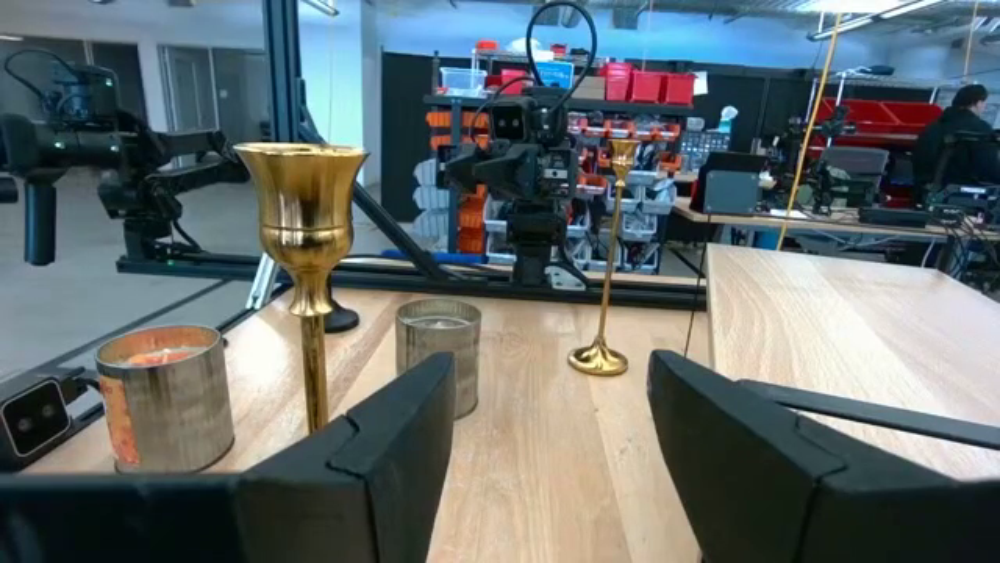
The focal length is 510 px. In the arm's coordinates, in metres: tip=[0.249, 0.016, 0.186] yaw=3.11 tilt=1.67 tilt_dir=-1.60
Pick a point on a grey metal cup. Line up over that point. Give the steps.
Grey metal cup: at (167, 413)
Where the gripper would land: below the image
Offset right in the image ~ -0.233 m
Offset up in the image ~ 0.210 m
Image right, in the arm's axes = (cos(yaw), sin(yaw)) = (cos(3.11), sin(3.11)) = (-1.000, 0.032)
Image up, in the arm's axes = (-sin(yaw), cos(yaw)) = (-0.032, -1.000)
Move = offset right * image right + offset up * image up = -0.233 * (-1.000, 0.032) + 0.210 * (-0.032, -1.000) = (0.226, -0.217) m
Goal = tip + move = (0.249, 0.016) + (0.226, -0.217) = (0.475, -0.201) m
Length of the move = sqrt(0.226**2 + (-0.217)**2) = 0.313 m
Lined up before moving (within 0.02 m)? 0.313 >= 0.02, so no
